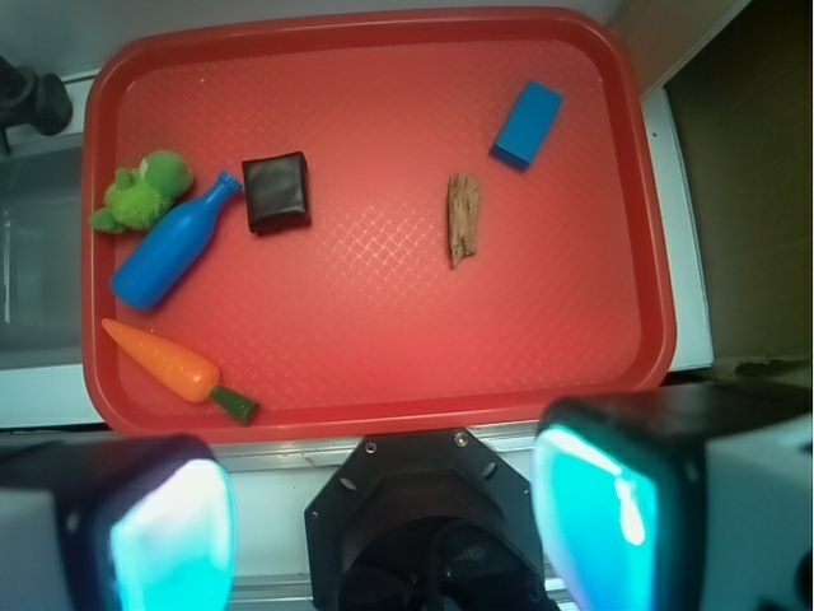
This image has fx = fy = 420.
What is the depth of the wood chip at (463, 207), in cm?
32.0
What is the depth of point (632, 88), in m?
0.317
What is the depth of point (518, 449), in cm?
30.1
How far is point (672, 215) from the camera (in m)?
0.323
